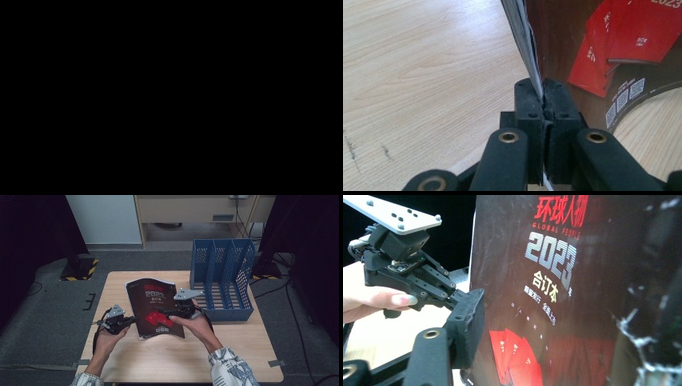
Input: i need the depth for the point at [450, 73]
Output: 240 millimetres
Input: Say which is more distant from the camera: the point at [352, 106] or the pages located at [524, 33].
Output: the point at [352, 106]
Input: Which of the point at [597, 160] or the point at [424, 49] is the shorter distance from the camera?
Output: the point at [597, 160]
Input: Checking: how far is the point at [668, 94] from my camera right now?
Output: 240 millimetres
Input: Need depth of the point at [420, 122] from the camera.
Output: 207 millimetres
Input: Checking: how far is the point at [464, 81] from my camera right now?
Output: 235 millimetres
